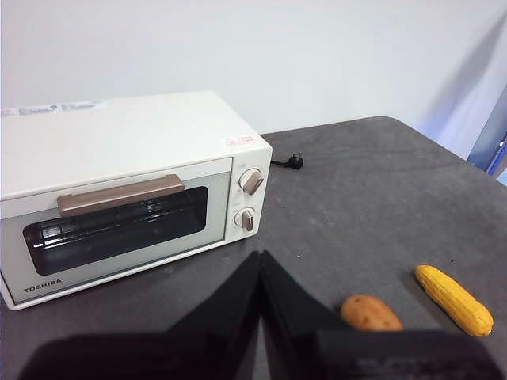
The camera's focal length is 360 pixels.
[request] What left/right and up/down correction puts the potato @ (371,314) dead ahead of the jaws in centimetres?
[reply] Shift it 15.0 cm to the right and 25.5 cm down.
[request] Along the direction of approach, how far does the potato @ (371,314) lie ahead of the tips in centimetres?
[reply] Something like 29.1 cm.
